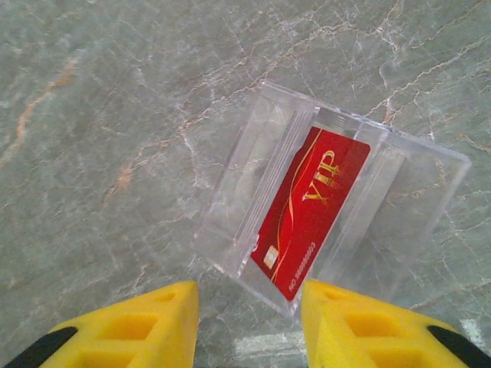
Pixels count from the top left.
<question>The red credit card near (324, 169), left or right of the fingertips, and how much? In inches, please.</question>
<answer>1.5 right</answer>
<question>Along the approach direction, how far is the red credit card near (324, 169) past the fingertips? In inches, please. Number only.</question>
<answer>2.8</answer>
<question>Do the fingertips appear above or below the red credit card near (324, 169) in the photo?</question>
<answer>below</answer>
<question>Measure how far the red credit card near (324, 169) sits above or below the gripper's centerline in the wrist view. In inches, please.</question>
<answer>0.5 up</answer>
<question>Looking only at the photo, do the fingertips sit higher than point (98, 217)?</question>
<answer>no</answer>
